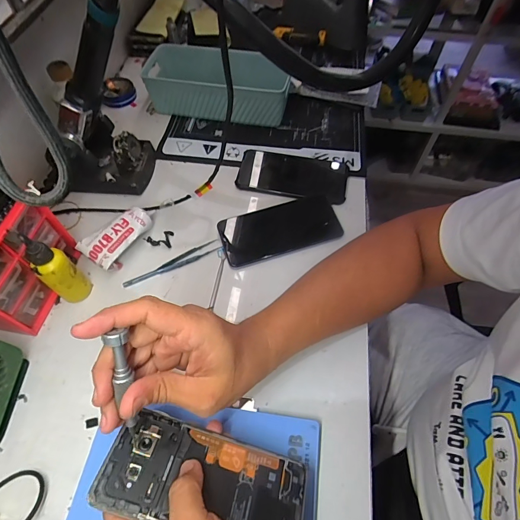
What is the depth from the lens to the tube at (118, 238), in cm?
46.0
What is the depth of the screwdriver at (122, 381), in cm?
25.8
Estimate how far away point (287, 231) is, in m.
0.466
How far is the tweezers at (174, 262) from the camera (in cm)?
45.3
